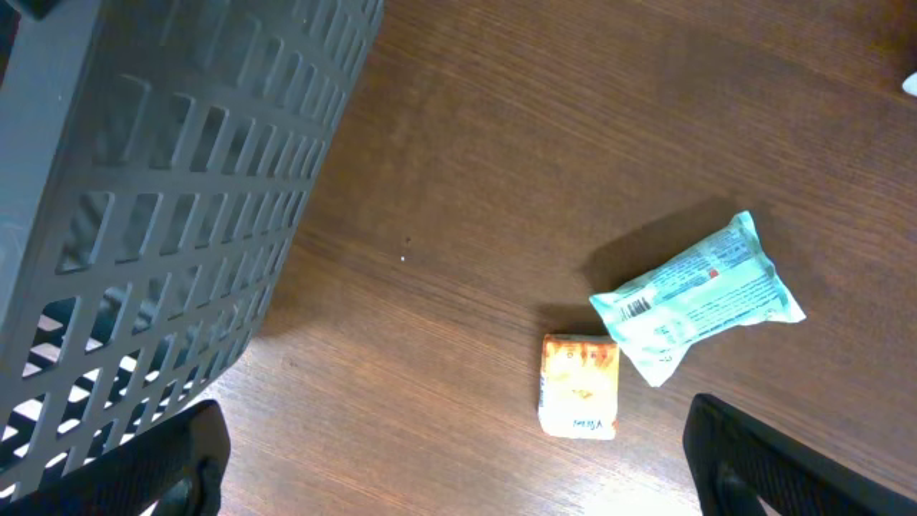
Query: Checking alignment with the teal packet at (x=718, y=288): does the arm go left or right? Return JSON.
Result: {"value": "right"}
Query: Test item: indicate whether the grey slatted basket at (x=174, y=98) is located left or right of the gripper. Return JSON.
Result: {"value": "left"}
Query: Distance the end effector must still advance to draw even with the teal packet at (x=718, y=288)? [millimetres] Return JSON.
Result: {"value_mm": 204}
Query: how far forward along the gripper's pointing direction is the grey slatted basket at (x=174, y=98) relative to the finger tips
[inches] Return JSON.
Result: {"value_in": 3.5}
